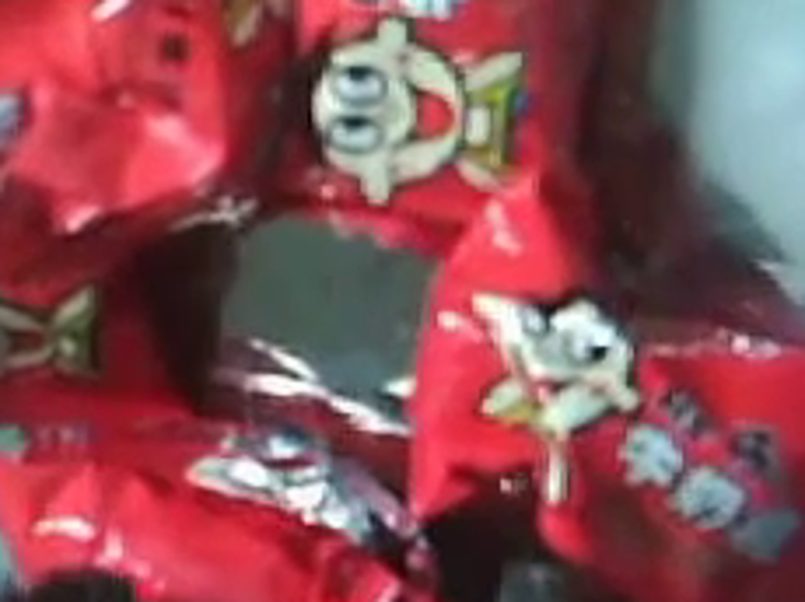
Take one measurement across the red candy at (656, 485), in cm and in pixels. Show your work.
Real span ~ 2.1 cm
Edges: (605, 587), (748, 302)
Span in the image = sqrt((748 - 605)**2 + (587 - 302)**2) = 319 px
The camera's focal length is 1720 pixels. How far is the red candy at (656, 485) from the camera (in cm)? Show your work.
Distance = focal length * real span / span in the image = 1720 * 2.1 / 319 = 11.3 cm
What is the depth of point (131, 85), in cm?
11.8
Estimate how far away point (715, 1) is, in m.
0.119
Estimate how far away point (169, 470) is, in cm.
12.7
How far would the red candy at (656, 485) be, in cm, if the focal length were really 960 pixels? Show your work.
Distance = focal length * real span / span in the image = 960 * 2.1 / 319 = 6.3 cm
